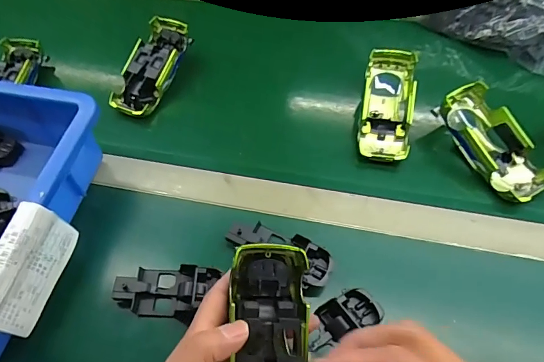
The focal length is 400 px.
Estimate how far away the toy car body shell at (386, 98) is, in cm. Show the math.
Opposite edges: (393, 49), (379, 161)
Actual size: about 12.8 cm
Size in the image = sqrt((393 - 379)^2 + (161 - 49)^2) = 113 px
Depth = focal length * actual size / size in the image = 400 * 12.8 / 113 = 45.3 cm
